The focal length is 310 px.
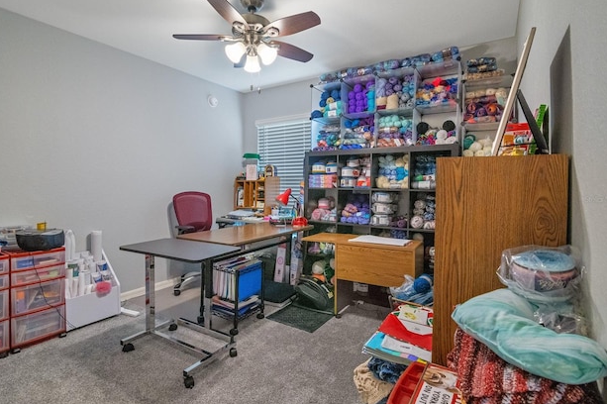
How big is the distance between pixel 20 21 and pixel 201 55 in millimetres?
1513

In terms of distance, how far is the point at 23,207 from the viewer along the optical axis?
2683 millimetres

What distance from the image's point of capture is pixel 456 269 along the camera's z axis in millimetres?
1094

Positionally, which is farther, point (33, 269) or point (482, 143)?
point (482, 143)

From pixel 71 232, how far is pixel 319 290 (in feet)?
7.90

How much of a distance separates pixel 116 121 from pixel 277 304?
2.59 m

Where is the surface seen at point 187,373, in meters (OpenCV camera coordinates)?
(-0.72, 1.06, 1.93)

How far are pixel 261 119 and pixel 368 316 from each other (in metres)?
3.15

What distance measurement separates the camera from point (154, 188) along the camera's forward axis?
3.68m

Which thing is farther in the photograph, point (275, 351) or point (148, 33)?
point (148, 33)

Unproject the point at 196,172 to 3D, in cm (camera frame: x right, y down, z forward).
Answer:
(-144, -39, 417)

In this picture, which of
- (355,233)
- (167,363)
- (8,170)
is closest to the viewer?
(167,363)

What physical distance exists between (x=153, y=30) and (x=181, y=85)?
1089mm

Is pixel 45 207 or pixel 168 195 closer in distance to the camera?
pixel 45 207

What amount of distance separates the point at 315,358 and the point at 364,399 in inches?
39.9

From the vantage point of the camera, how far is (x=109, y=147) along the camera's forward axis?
3.25 m

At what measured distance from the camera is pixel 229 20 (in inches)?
88.4

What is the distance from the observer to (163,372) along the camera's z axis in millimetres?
2060

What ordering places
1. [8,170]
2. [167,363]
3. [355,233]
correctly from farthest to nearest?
[355,233], [8,170], [167,363]

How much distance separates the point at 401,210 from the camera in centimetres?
343

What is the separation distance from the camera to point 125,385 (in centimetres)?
192

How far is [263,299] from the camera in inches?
121

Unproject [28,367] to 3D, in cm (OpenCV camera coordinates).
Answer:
(-186, 112, 211)
